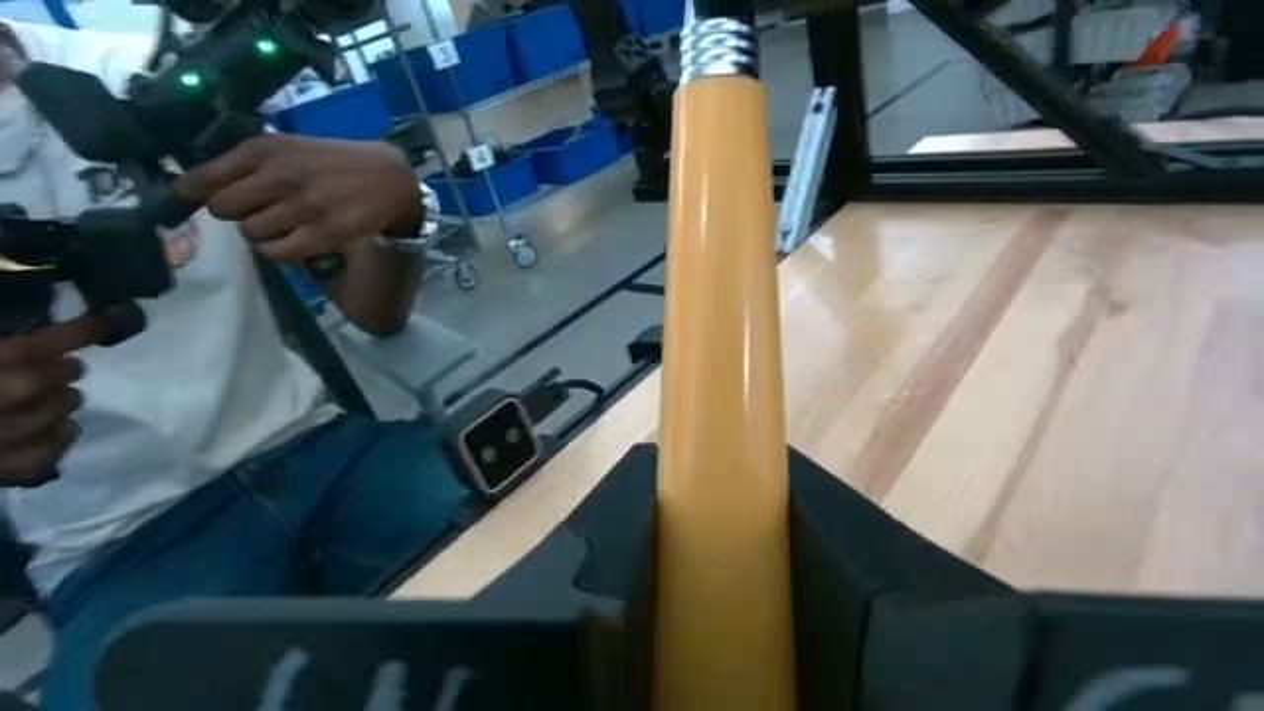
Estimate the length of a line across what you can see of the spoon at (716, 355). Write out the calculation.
Physical size: about 1.7 cm
Endpoints: (662, 355), (781, 355)
Size in the image = 781 - 662 = 119 px
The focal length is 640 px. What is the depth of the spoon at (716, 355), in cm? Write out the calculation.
Distance = focal length * physical size / size in the image = 640 * 1.7 / 119 = 9.1 cm
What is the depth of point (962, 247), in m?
0.463
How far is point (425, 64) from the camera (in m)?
2.839
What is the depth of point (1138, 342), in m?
0.326
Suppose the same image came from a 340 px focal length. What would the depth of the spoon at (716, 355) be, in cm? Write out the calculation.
Distance = focal length * physical size / size in the image = 340 * 1.7 / 119 = 4.9 cm
